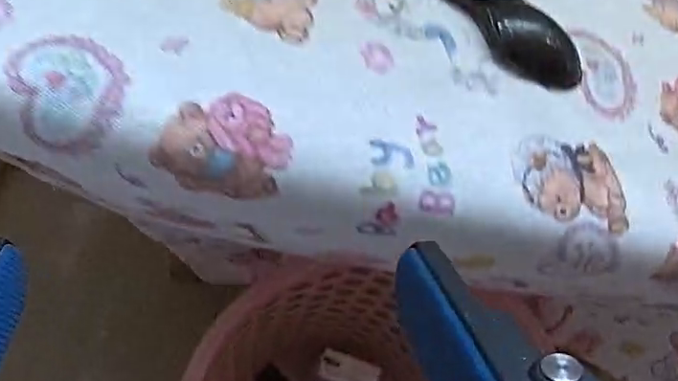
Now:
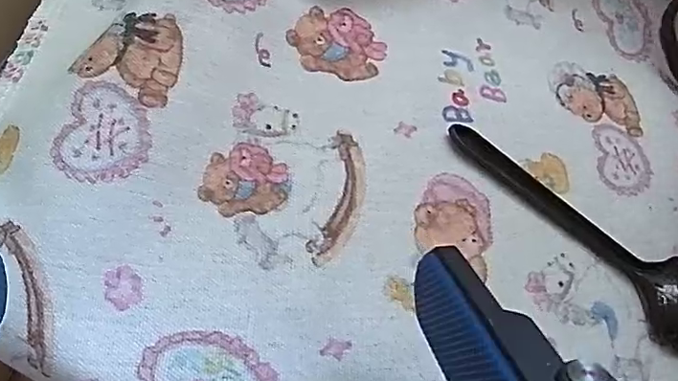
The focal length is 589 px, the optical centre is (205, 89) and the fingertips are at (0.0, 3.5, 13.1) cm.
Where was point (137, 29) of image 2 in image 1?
out of view
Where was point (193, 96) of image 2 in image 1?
out of view
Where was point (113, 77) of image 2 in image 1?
out of view
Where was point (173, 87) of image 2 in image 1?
out of view
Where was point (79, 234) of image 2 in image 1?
out of view
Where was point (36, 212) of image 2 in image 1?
out of view
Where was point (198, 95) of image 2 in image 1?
out of view
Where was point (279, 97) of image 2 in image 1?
out of view
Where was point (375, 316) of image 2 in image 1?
[210, 20]
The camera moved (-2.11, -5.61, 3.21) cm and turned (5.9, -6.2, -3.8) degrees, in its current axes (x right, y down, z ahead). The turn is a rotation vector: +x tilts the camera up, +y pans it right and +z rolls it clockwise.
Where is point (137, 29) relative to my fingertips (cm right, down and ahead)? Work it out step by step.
Match in image 1: out of view, so can't triangulate
Depth ~ 16.5 cm
Right of the camera = (x - centre x) * depth / focal length = (137 - 205) * 16.5 / 589 = -1.9 cm
Down from the camera = (y - centre y) * depth / focal length = (29 - 89) * 16.5 / 589 = -1.7 cm
Offset = (right, down, depth) - fingertips = (-1.9, -1.7, 16.5) - (0.0, 3.5, 13.1) = (-1.9, -5.2, 3.4) cm
Between the fingers? no
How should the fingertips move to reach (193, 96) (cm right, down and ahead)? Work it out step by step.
Match in image 1: out of view, so can't triangulate
Depth ~ 16.2 cm
Right of the camera = (x - centre x) * depth / focal length = (193 - 205) * 16.2 / 589 = -0.3 cm
Down from the camera = (y - centre y) * depth / focal length = (96 - 89) * 16.2 / 589 = 0.2 cm
Offset = (right, down, depth) - fingertips = (-0.3, 0.2, 16.2) - (0.0, 3.5, 13.1) = (-0.3, -3.3, 3.1) cm
Between the fingers? no
